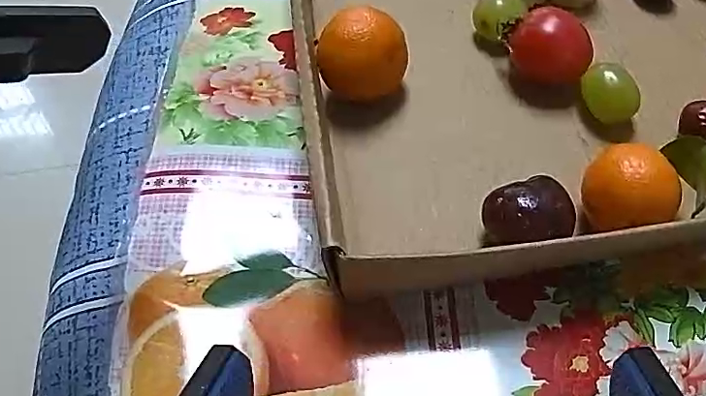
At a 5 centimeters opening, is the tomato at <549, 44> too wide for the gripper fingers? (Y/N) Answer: N
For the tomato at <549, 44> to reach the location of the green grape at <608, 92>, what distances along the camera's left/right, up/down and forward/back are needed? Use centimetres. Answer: 2.3 right; 1.8 down; 0.0 forward
